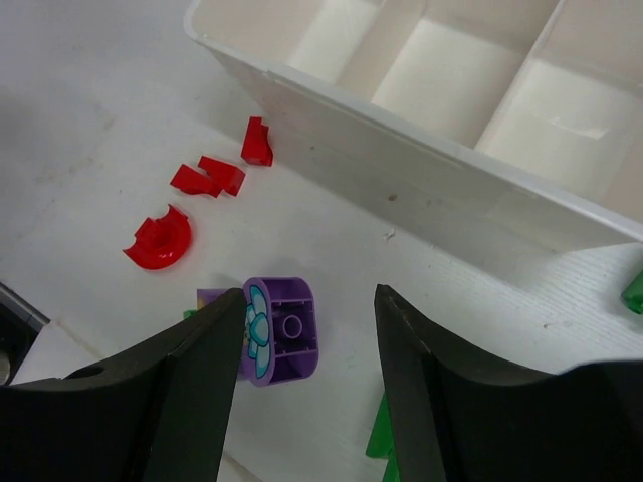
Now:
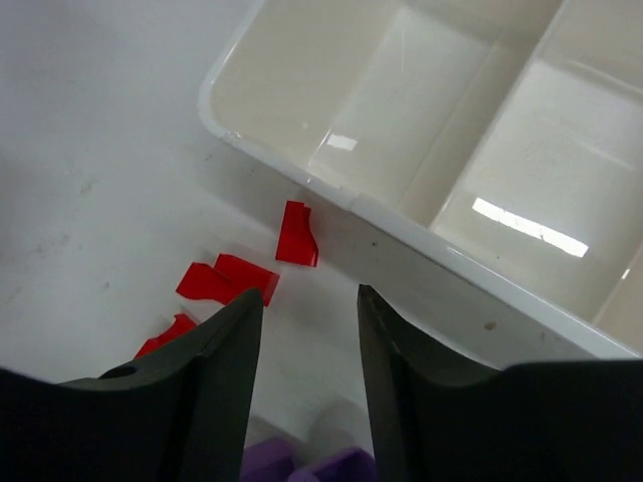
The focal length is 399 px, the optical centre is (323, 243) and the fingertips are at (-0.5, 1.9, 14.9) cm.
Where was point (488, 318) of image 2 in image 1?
[391, 192]
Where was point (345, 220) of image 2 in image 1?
[292, 132]
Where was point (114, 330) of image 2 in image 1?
[124, 222]
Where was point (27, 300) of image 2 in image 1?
[60, 207]
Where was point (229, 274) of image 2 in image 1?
[209, 170]
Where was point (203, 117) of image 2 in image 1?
[185, 27]
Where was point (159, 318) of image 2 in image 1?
[157, 210]
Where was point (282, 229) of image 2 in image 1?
[246, 137]
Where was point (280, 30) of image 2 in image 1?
out of view
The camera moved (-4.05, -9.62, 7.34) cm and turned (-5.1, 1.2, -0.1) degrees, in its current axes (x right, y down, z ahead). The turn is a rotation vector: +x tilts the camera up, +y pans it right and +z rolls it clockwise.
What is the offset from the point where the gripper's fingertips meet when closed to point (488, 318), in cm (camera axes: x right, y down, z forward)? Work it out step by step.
Match in image 1: (391, 192)
Lens distortion: small
With the camera's turn undone = (391, 192) rotated by (5.1, -1.2, 0.1) degrees = (384, 156)
Disparity in y = 156 - 318 = -162 px
Pixels from centre = 156 - 243 = -87 px
Depth = (focal length × move down - pixels from centre × move ahead) / disparity = (399 × (-9.62) - (-87) × 7.34) / (-162) = (-3838.38 - (-638.58)) / (-162) = -3199.8 / (-162) = 19.8 cm
Right of the camera = (x - centre x) × depth / focal length = (488 - 323) × 19.8 / 399 = 8.2 cm
Down from the camera = (y - centre y) × depth / focal length = (318 - 243) × 19.8 / 399 = 3.7 cm
Offset = (right, down, depth) - fingertips = (8.2, 3.7, 19.8) - (-0.5, 1.9, 14.9) = (8.7, 1.8, 4.9) cm
Between the fingers? no
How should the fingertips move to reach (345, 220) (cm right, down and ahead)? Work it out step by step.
Match in image 1: (292, 132)
Lens distortion: small
With the camera's turn undone = (292, 132) rotated by (5.1, -1.2, 0.1) degrees = (283, 92)
Disparity in y = 92 - 220 = -128 px
Pixels from centre = 92 - 243 = -151 px
Depth = (focal length × move down - pixels from centre × move ahead) / disparity = (399 × (-9.62) - (-151) × 7.34) / (-128) = (-3838.38 - (-1108.34)) / (-128) = -2730.04 / (-128) = 21.3 cm
Right of the camera = (x - centre x) × depth / focal length = (345 - 323) × 21.3 / 399 = 1.2 cm
Down from the camera = (y - centre y) × depth / focal length = (220 - 243) × 21.3 / 399 = -1.2 cm
Offset = (right, down, depth) - fingertips = (1.2, -1.2, 21.3) - (-0.5, 1.9, 14.9) = (1.7, -3.1, 6.4) cm
Between the fingers? no
